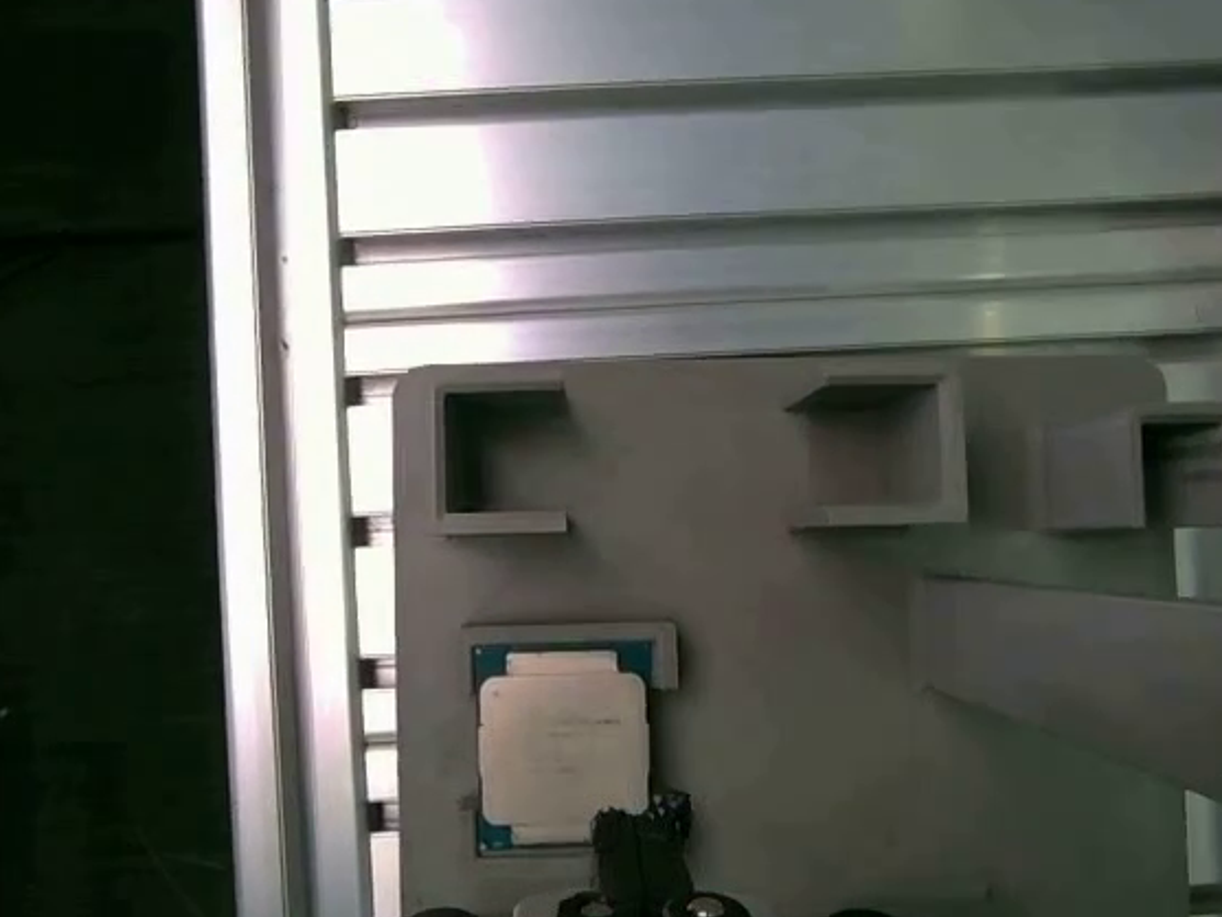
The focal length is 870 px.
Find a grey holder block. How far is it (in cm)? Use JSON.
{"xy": [1157, 463], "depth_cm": 22.4}
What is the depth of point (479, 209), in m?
0.248
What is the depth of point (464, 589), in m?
0.239
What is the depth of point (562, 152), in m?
0.249
